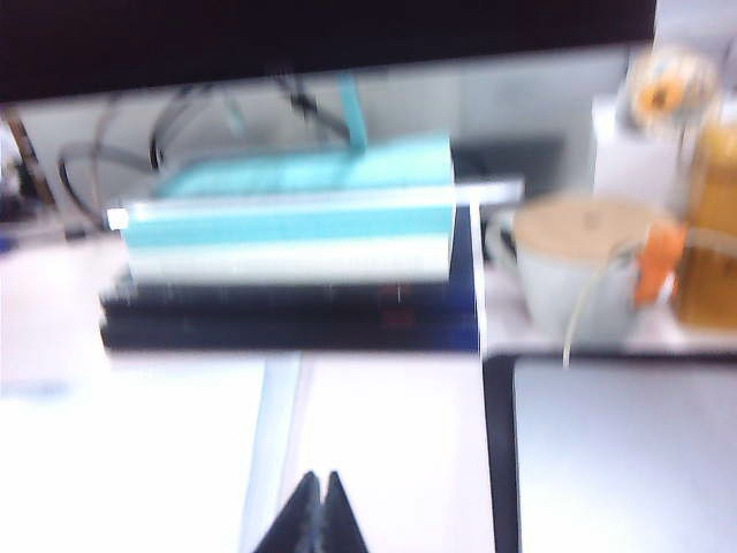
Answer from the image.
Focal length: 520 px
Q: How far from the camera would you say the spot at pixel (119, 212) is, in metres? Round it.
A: 0.41 metres.
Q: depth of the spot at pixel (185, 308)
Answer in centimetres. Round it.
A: 39 centimetres.
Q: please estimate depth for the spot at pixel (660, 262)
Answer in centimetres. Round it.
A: 30 centimetres.
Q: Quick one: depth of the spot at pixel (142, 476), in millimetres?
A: 299 millimetres.
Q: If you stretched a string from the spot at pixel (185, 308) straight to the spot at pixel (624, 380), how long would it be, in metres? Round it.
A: 0.30 metres.
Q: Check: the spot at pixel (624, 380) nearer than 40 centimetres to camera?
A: Yep.
